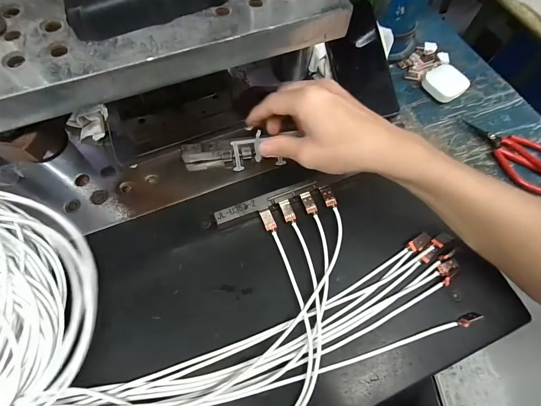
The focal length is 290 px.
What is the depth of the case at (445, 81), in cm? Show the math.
Edges: (431, 69), (458, 96)
Actual size ≈ 5.2 cm
Size in the image = sqrt((458 - 431)^2 + (96 - 69)^2) = 38 px
Distance from the camera = focal length * actual size / size in the image = 290 * 5.2 / 38 = 39.7 cm
